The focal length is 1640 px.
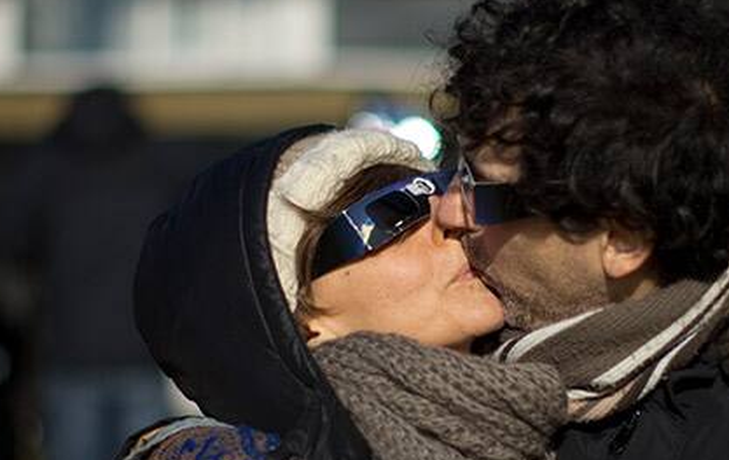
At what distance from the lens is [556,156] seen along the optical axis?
2.05m

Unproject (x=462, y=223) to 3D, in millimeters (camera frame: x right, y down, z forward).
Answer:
(133, -9, 2218)

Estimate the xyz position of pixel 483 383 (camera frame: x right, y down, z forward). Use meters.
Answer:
(0.15, 0.19, 2.01)

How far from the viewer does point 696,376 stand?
6.98ft

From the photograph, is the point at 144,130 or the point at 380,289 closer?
the point at 380,289

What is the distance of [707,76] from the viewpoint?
2.01 meters

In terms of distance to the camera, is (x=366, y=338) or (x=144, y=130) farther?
(x=144, y=130)

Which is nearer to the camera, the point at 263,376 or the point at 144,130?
the point at 263,376

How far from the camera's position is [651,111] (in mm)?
2004

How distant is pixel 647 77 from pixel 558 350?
1.25 ft

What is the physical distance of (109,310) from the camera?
7117 millimetres

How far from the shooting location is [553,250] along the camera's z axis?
2149 mm

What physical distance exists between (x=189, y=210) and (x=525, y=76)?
0.47 metres

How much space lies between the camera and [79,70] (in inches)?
1000

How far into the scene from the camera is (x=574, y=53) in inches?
79.9

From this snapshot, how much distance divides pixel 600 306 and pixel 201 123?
21633 mm

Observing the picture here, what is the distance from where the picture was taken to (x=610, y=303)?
7.04 ft

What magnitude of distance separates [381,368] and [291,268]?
20 cm

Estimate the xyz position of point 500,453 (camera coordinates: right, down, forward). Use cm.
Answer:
(17, 28, 201)

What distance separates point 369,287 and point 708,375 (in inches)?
18.8

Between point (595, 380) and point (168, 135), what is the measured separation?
70.6ft
